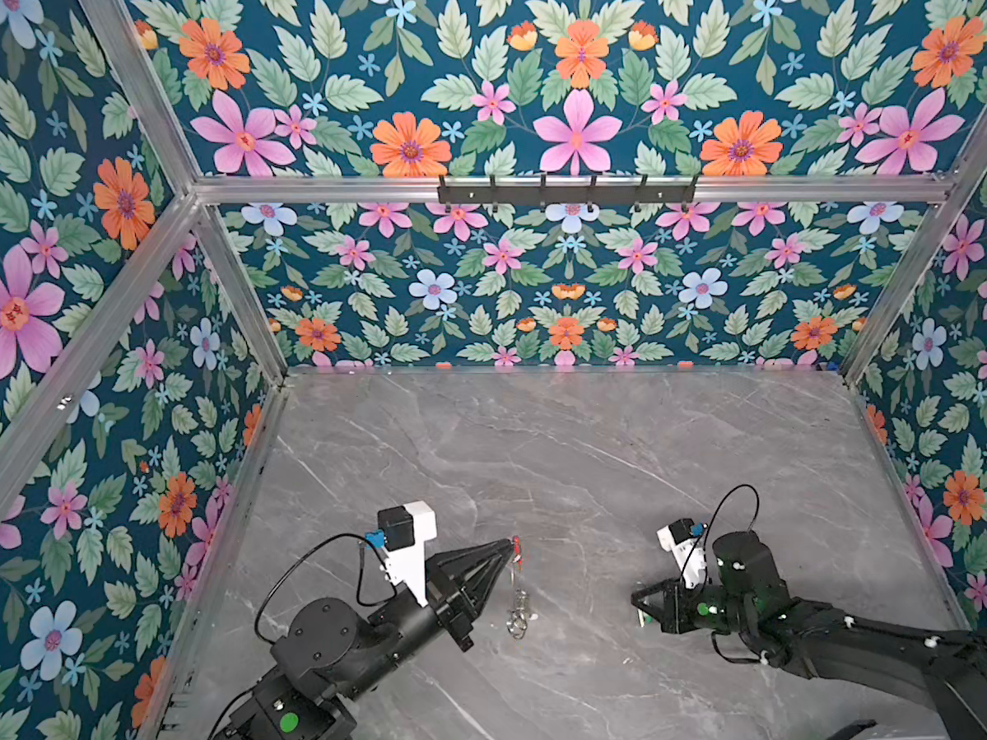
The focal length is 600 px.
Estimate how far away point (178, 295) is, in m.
0.95
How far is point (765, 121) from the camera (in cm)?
88.4
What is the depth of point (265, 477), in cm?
108.2
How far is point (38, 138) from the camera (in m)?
0.68
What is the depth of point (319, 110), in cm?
86.9
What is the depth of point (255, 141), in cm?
90.0
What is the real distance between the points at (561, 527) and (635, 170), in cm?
58.4
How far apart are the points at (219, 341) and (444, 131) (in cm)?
54.8
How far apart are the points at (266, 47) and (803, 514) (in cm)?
107.0
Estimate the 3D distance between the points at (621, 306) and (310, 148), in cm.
59.0
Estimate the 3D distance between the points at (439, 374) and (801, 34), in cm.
81.4
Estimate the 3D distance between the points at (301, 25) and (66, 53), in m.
0.28
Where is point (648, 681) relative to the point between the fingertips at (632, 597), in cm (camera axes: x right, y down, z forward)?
1.8, 11.2, -2.4
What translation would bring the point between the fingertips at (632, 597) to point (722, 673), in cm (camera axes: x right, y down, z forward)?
12.5, 10.4, -1.9
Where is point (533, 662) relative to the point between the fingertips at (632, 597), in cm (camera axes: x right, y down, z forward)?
-14.5, 9.1, -0.8
